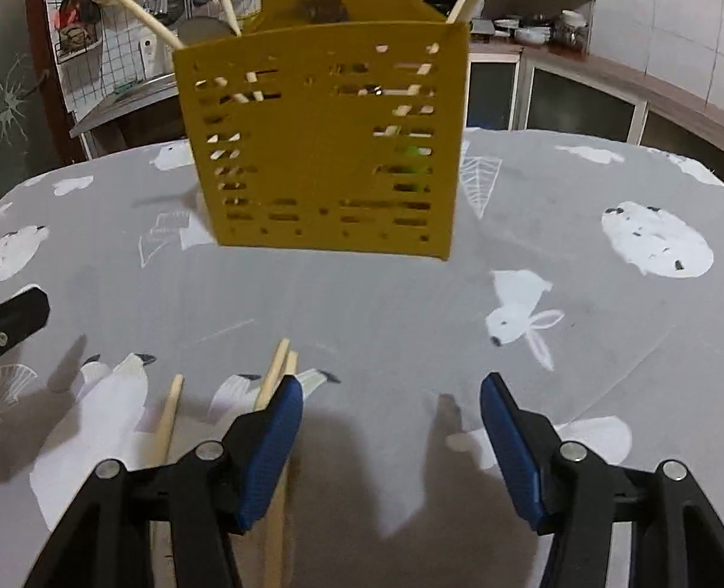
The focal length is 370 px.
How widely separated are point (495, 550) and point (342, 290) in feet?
0.467

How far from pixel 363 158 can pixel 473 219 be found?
3.68 inches

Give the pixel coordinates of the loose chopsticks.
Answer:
(275,375)

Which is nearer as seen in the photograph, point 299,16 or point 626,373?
point 626,373

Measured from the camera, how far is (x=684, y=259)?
0.191 metres

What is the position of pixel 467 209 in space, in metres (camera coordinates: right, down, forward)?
(0.072, -0.058, 0.240)

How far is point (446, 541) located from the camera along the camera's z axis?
0.340ft

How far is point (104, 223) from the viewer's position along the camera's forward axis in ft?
0.871

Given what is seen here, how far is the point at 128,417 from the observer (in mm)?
143

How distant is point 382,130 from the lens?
0.542 ft

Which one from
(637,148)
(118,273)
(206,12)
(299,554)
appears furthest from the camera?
(206,12)

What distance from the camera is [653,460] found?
108mm

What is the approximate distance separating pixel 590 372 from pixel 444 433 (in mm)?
76

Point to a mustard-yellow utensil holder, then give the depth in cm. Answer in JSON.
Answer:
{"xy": [329, 129], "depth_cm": 16.8}

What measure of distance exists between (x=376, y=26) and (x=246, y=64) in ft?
0.214

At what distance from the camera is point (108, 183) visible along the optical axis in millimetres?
324

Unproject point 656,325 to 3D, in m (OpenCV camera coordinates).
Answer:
(0.162, 0.019, 0.156)

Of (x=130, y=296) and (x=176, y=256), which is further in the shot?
(x=176, y=256)

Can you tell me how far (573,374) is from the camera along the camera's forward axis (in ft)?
0.476
